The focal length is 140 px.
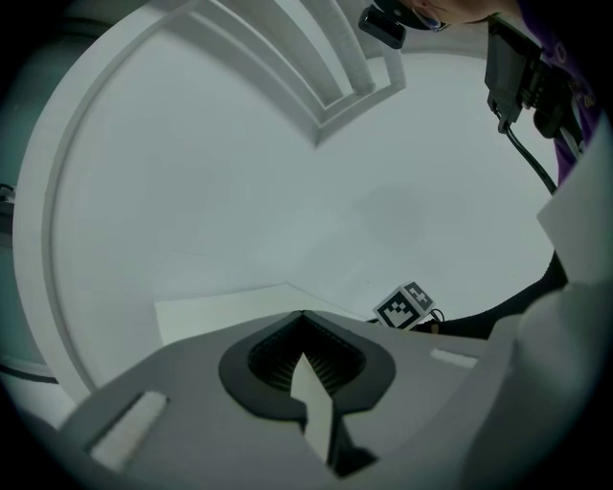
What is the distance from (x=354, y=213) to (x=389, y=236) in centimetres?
18.4

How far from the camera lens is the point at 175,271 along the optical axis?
34.5 centimetres

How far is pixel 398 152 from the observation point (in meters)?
0.526

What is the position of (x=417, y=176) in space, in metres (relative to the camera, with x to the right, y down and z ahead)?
(0.462, -0.281, 0.486)

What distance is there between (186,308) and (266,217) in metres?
0.448

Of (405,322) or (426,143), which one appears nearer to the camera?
(405,322)

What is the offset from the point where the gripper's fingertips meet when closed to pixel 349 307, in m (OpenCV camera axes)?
(0.190, 0.245, 0.514)

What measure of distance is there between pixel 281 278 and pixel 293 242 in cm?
20.6

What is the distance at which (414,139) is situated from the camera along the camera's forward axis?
0.482m

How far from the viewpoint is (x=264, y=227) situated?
60.8 centimetres

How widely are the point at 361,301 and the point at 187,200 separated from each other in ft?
2.460

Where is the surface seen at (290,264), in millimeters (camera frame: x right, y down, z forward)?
(-90, 120, 814)

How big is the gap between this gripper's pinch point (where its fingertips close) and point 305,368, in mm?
281

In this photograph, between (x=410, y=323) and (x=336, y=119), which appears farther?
(x=336, y=119)

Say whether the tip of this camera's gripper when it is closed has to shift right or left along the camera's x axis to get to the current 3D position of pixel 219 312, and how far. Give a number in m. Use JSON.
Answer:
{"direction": "left", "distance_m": 0.274}

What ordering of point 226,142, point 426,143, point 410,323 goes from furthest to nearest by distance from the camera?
point 426,143 → point 226,142 → point 410,323

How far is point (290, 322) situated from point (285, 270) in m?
0.713

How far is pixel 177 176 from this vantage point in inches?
11.84

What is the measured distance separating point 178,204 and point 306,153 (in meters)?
0.660

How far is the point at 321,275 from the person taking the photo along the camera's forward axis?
2.342 feet

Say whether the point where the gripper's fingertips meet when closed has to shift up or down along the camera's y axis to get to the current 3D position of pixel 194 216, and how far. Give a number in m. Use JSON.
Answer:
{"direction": "up", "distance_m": 0.134}

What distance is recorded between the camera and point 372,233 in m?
0.590

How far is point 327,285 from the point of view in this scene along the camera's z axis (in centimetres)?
69.4

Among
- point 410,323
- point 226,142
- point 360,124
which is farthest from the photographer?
point 360,124

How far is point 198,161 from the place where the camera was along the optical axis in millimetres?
335

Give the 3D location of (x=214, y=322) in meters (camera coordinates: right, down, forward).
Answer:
(-0.251, 0.217, 0.326)

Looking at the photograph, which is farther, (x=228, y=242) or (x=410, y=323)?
(x=228, y=242)
